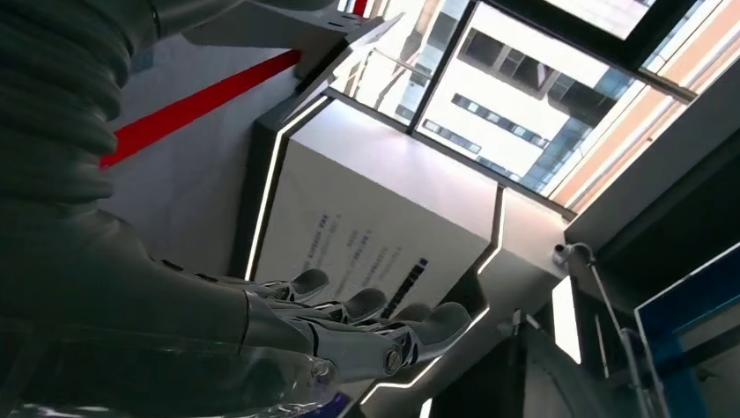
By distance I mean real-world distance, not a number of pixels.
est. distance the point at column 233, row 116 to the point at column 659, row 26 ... 10.2 feet
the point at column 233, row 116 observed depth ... 9.0 feet
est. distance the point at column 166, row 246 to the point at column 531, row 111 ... 10.6 feet
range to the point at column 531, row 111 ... 11.2 feet
